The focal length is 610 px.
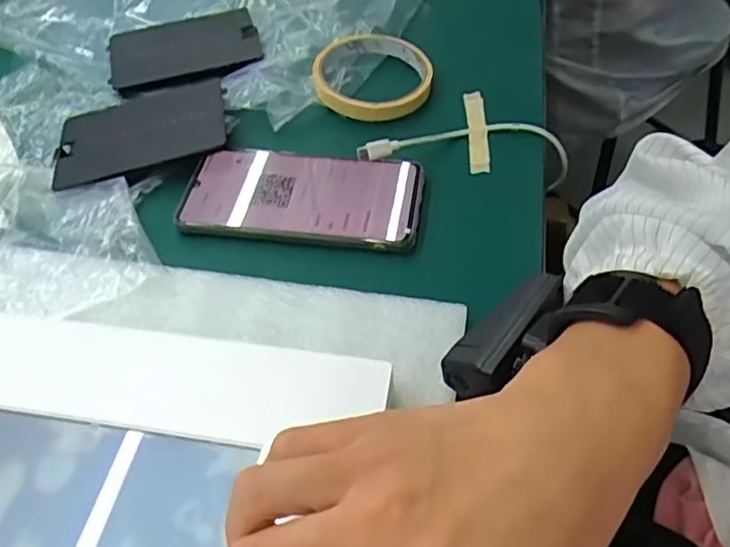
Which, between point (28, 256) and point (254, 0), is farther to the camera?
point (254, 0)

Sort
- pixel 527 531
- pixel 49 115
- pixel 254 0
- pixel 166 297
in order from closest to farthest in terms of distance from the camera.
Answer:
pixel 527 531
pixel 166 297
pixel 49 115
pixel 254 0

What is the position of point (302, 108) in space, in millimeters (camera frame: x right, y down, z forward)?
(-45, -119, 437)

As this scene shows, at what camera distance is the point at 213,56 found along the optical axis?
0.479 meters

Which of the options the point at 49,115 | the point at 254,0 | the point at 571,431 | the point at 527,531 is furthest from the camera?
the point at 254,0

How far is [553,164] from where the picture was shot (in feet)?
1.432

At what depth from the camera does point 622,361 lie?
219 millimetres

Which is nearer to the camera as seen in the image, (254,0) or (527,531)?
(527,531)

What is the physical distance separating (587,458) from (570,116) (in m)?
0.911

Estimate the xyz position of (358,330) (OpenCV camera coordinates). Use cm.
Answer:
(-0.3, 3.0, 31.7)

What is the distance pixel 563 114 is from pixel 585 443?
2.963 ft

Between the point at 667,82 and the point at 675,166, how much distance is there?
83.7 cm

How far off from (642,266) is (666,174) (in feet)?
0.199

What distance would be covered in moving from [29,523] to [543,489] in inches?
8.07

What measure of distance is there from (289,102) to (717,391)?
324 millimetres

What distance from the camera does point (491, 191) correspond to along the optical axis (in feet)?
1.281

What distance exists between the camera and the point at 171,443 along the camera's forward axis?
0.262 m

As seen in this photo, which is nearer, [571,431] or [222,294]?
[571,431]

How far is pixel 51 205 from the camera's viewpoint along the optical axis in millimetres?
381

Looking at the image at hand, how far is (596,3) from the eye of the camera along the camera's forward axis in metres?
0.845

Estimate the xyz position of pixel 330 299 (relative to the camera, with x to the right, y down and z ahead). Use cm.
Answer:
(-1.9, 1.4, 33.1)

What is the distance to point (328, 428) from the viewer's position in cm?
20.5

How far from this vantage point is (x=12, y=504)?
9.92 inches
